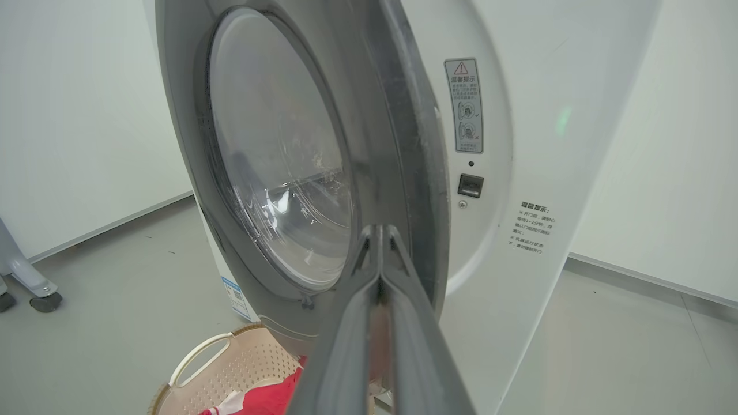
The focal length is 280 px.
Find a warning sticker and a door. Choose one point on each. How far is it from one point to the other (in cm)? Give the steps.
Warning sticker: at (463, 104), depth ≈ 24.3 cm
Door: at (403, 172), depth ≈ 12.8 cm
Difference in the image plane ≈ 10.4 cm
Depth difference = 24.3 - 12.8 = 11.5 cm
Straight-line distance = √(difference in the image plane² + depth difference²) = √(10.4² + 11.5²) = 15.5 cm
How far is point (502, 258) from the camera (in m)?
0.267
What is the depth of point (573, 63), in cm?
18.2
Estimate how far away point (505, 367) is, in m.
0.324
